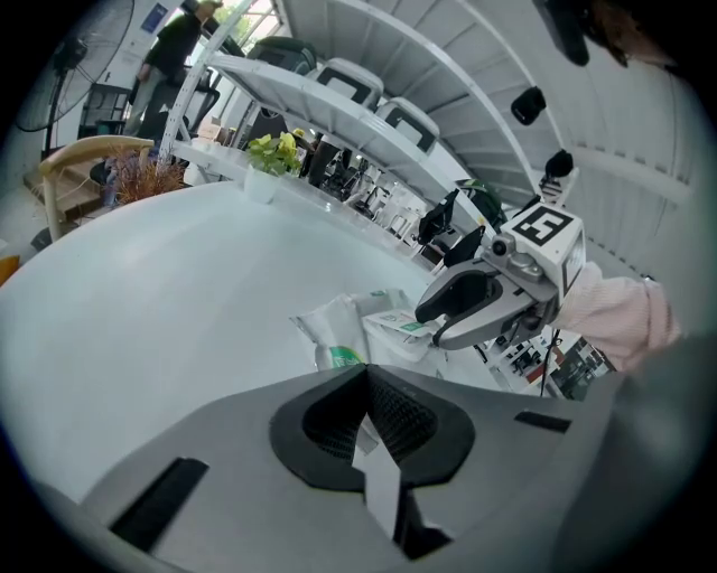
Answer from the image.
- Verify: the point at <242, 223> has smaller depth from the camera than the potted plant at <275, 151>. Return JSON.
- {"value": true}
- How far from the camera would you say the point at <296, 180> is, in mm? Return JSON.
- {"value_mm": 834}
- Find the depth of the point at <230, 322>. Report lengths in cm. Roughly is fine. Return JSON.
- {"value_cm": 11}
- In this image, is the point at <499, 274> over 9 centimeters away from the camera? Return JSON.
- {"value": true}
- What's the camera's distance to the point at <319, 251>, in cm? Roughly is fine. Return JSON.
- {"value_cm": 30}
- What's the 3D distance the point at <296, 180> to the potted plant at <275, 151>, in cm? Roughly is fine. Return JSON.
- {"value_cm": 69}
